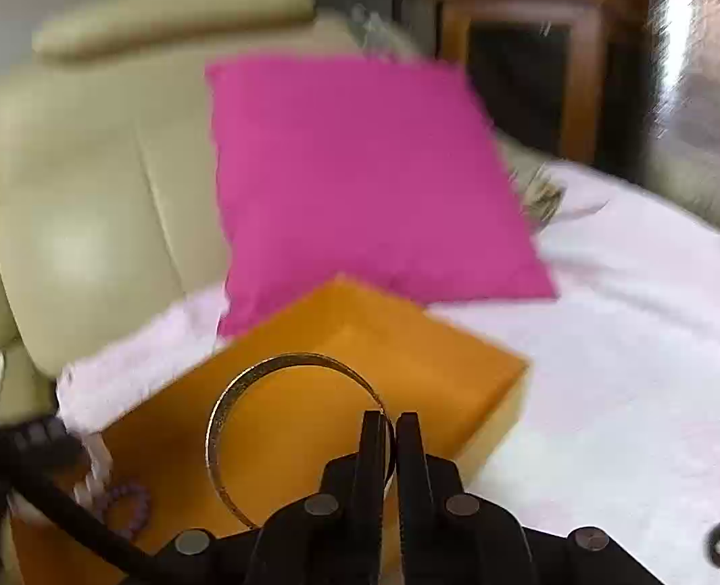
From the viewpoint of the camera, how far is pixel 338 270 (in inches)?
15.69

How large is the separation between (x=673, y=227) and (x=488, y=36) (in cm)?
61.4

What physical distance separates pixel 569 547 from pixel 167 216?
1.636ft

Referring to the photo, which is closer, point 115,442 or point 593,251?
point 115,442

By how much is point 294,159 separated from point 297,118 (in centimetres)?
5.6

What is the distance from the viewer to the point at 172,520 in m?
0.242

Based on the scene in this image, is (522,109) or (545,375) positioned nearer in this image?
(545,375)

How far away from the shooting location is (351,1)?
3.474 m

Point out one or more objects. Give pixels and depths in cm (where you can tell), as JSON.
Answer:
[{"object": "purple bead bracelet", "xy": [127, 507]}, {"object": "open orange box", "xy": [445, 372], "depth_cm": 33.4}, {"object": "cream sofa", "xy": [94, 202], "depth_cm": 42.2}, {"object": "gold metal bangle", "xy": [270, 418]}, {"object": "pink cushion", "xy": [371, 181], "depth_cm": 42.3}]

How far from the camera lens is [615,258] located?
0.497 m

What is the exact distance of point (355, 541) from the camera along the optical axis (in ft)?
0.238

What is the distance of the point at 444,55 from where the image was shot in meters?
0.913

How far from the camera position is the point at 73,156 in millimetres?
429

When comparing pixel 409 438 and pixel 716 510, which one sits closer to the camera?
pixel 409 438

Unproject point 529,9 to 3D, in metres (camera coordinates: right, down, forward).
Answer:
(0.350, -0.616, 0.689)

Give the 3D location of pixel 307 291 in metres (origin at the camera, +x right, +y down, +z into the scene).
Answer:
(-0.051, -0.001, 0.401)

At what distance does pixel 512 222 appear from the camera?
47.0 cm

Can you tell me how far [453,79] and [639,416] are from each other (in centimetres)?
50.7
